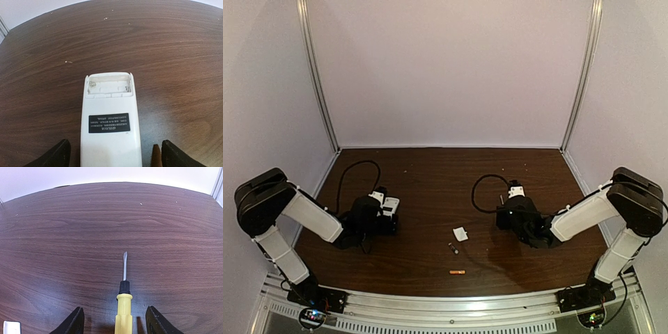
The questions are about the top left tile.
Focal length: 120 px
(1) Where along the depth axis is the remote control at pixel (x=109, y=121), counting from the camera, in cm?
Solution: 10.0
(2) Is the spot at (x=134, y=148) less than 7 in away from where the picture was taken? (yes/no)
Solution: yes
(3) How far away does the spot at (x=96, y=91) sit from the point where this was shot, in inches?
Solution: 5.0
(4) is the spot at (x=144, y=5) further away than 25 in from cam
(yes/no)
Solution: no
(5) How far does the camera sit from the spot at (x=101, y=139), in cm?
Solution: 9.3
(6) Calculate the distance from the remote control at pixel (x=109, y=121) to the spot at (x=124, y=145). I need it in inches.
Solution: 1.0
